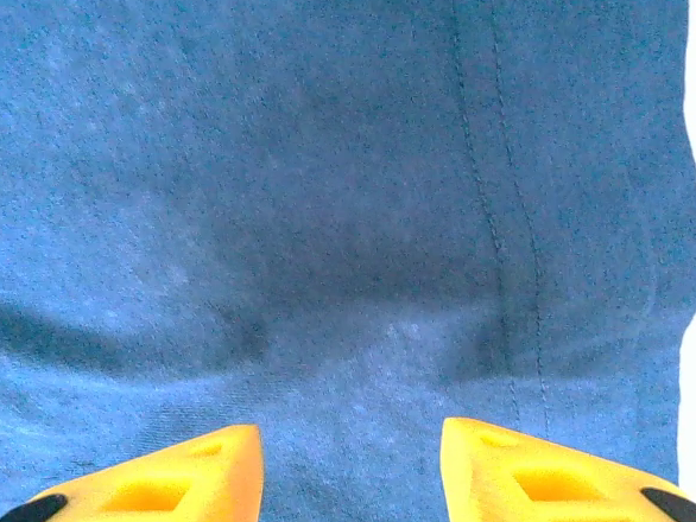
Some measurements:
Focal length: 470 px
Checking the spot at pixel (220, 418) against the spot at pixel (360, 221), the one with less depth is the spot at pixel (360, 221).
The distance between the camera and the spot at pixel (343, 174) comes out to 3.8 inches.
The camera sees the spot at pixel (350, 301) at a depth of 4.2 inches.
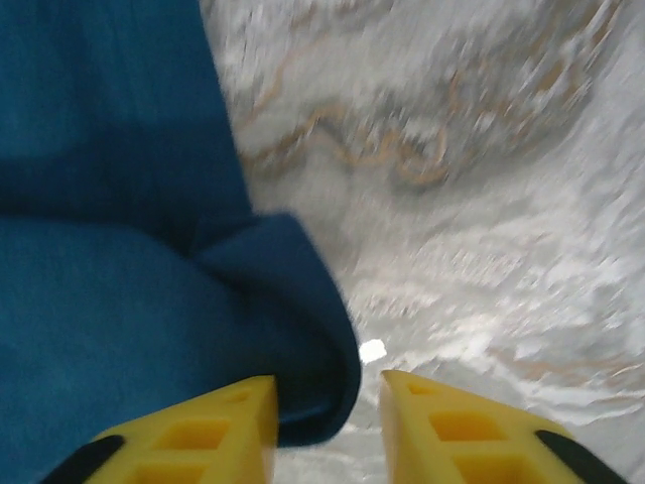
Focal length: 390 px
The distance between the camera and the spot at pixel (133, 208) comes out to 4.6 inches.
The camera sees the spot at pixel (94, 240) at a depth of 4.4 inches.
